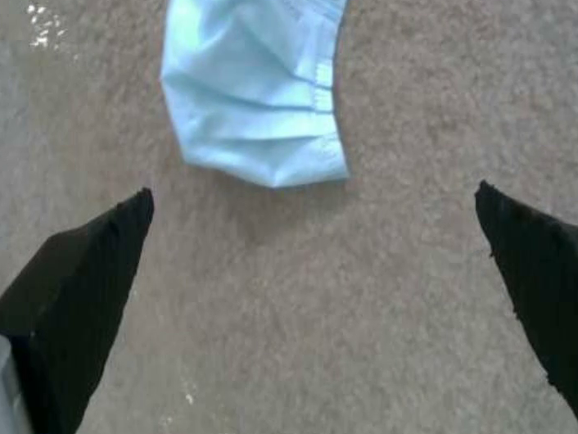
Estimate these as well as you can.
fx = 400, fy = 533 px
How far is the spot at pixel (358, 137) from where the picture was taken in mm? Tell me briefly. Its depth is about 189 mm.
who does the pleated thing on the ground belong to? i can't tell who owns it from the photo.
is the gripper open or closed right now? it's open
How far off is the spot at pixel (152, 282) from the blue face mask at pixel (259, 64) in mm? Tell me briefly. I'd say 110 mm.
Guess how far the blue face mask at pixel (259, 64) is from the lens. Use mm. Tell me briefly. 176 mm, roughly.
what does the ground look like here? it's a rough, speckled brownish-grey surface that looks like concrete or stone.
